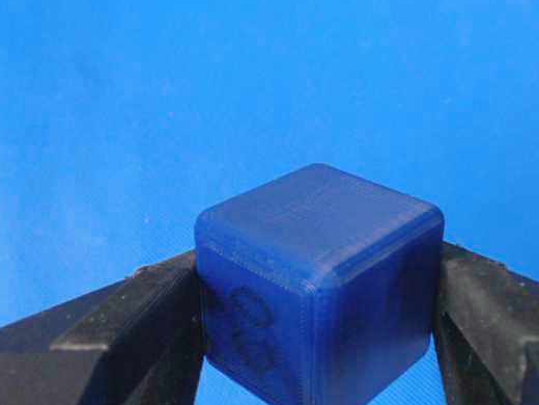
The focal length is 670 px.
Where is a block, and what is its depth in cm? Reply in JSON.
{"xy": [317, 262], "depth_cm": 12.3}
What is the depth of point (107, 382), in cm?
9.7
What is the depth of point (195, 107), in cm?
26.7
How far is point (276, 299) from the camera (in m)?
0.13
